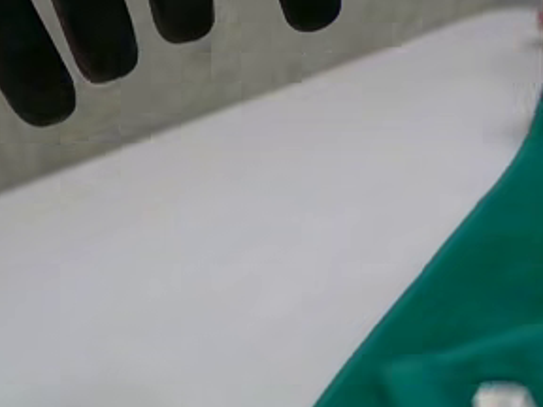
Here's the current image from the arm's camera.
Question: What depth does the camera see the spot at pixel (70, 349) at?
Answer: Approximately 41.5 centimeters

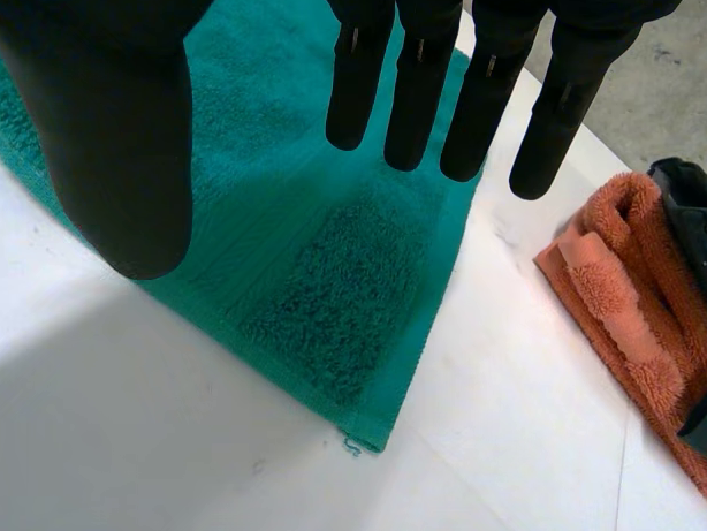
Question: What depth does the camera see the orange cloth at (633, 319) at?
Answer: Approximately 24.0 centimeters

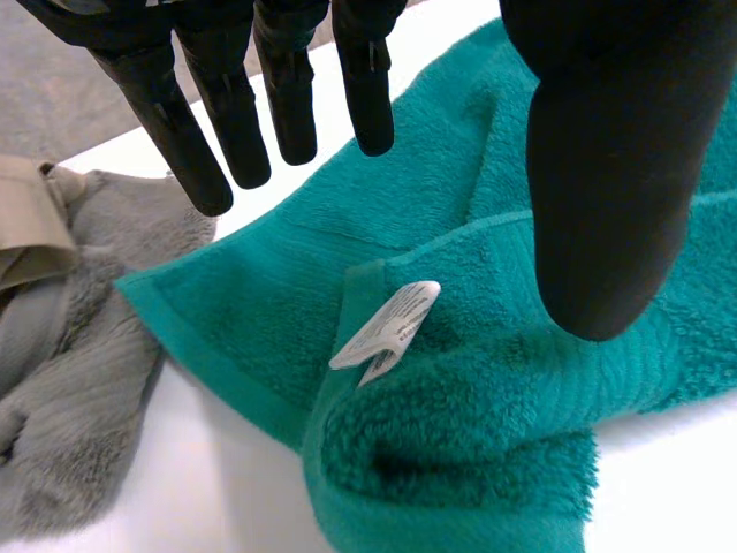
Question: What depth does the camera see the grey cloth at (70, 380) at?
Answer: Approximately 16.3 centimeters

